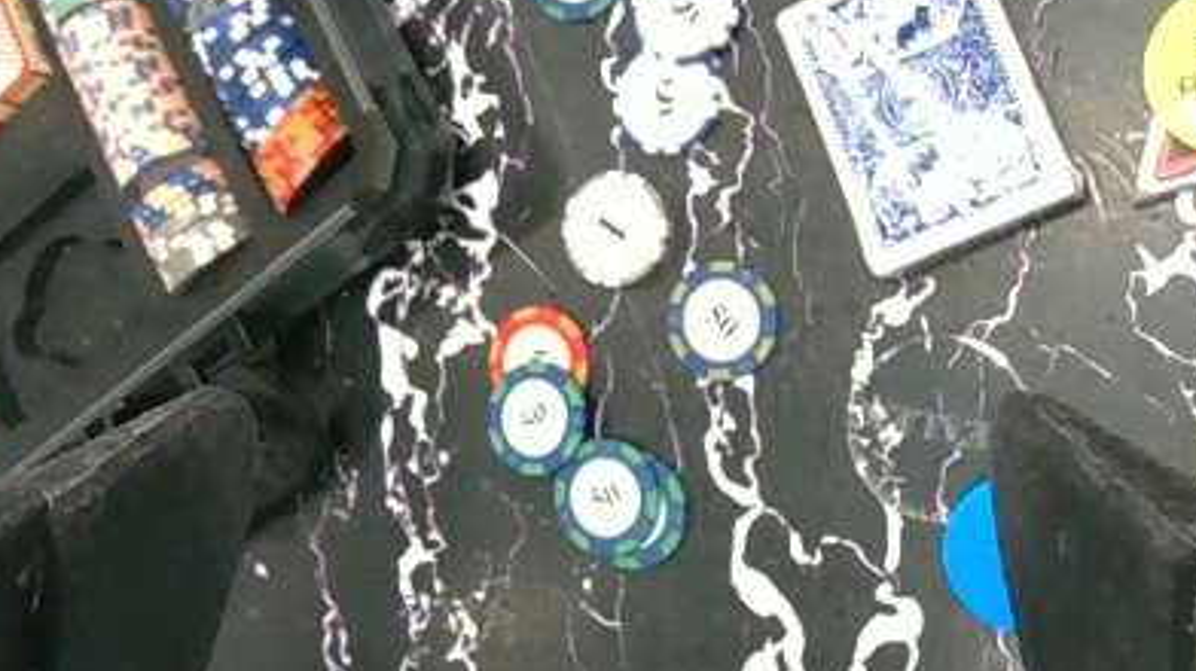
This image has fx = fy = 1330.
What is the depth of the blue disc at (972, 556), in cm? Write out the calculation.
Actual size ~ 3.7 cm
Edges: (962, 499), (984, 619)
Size in the image = sqrt((984 - 962)**2 + (619 - 499)**2) = 122 px
Distance from the camera = focal length * actual size / size in the image = 1330 * 3.7 / 122 = 40.3 cm
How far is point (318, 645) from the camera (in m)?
0.509
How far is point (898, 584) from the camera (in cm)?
41.7
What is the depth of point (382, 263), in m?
0.504
